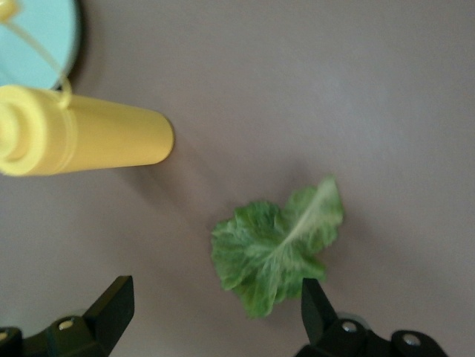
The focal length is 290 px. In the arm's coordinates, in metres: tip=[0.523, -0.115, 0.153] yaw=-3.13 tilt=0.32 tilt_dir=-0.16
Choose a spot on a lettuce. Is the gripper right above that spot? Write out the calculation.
Lettuce: at (266, 247)
Going straight down, the gripper lands at: (270, 227)
Gap right in the picture ≈ -0.003 m
Gap up in the picture ≈ -0.019 m
Picture right, in the arm's axes = (cos(yaw), sin(yaw)) = (cos(-3.13), sin(-3.13)) = (-1.000, -0.012)
Picture up, in the arm's axes = (-sin(yaw), cos(yaw)) = (0.012, -1.000)
Move = gap right × picture right + gap up × picture up = -0.003 × (-1.000, -0.012) + (-0.019) × (0.012, -1.000) = (0.003, 0.019) m
New position = tip + move = (0.523, -0.115) + (0.003, 0.019) = (0.526, -0.096) m
Length of the move = √(0.003² + 0.019²) = 0.019 m
Lined up (within 0.02 m)? 0.019 < 0.02, so yes
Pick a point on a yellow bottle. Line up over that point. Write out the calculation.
Yellow bottle: at (48, 137)
Going straight down, the gripper lands at: (270, 227)
Gap right in the picture ≈ -0.118 m
Gap up in the picture ≈ 0.087 m
Picture right, in the arm's axes = (cos(yaw), sin(yaw)) = (cos(-3.13), sin(-3.13)) = (-1.000, -0.012)
Picture up, in the arm's axes = (-sin(yaw), cos(yaw)) = (0.012, -1.000)
Move = gap right × picture right + gap up × picture up = -0.118 × (-1.000, -0.012) + 0.087 × (0.012, -1.000) = (0.119, -0.086) m
New position = tip + move = (0.523, -0.115) + (0.119, -0.086) = (0.642, -0.201) m
Length of the move = √(0.119² + (-0.086)²) = 0.147 m
Lined up before the move (within 0.02 m)? 0.147 ≥ 0.02, so no
